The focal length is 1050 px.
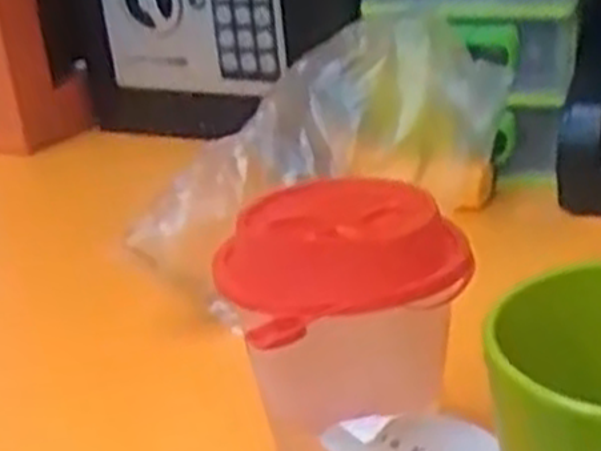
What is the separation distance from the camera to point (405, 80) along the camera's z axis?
53.1 centimetres

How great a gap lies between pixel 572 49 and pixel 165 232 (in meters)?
0.290

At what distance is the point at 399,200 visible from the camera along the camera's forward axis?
1.200 ft

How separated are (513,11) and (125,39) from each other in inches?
12.69

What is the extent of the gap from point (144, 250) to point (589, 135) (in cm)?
28.1

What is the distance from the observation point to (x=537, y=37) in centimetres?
63.6

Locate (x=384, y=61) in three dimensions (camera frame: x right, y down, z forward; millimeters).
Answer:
(42, -80, 528)

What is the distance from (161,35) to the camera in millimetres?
812

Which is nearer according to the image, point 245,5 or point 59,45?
point 245,5

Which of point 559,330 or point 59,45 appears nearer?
point 559,330

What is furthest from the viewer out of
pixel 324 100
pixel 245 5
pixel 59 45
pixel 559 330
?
pixel 59 45

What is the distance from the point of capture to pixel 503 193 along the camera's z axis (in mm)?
669

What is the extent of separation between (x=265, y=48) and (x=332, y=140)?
261 mm

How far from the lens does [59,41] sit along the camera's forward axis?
1044mm

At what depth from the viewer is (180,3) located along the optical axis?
0.784 meters

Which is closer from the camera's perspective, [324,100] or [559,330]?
[559,330]

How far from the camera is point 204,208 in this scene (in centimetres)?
48.9

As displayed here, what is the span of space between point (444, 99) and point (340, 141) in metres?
0.060

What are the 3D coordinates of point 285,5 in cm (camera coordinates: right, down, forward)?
(-1.0, -15.3, 76.3)

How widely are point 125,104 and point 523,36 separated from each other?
1.168 feet

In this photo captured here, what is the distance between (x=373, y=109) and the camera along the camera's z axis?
20.77 inches

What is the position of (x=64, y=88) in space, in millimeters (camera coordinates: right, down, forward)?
(-186, -107, 857)

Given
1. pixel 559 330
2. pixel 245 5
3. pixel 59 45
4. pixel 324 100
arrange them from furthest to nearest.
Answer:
pixel 59 45
pixel 245 5
pixel 324 100
pixel 559 330
